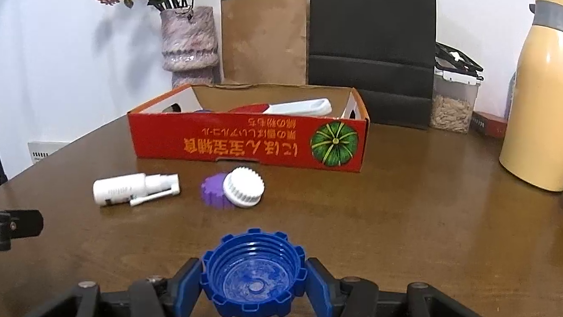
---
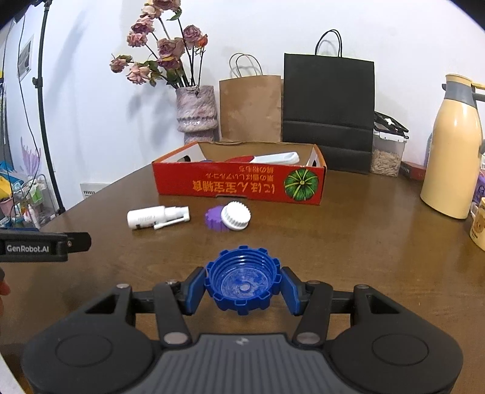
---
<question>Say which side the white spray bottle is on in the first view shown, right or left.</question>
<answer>left</answer>
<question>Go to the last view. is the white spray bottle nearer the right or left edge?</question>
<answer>left</answer>
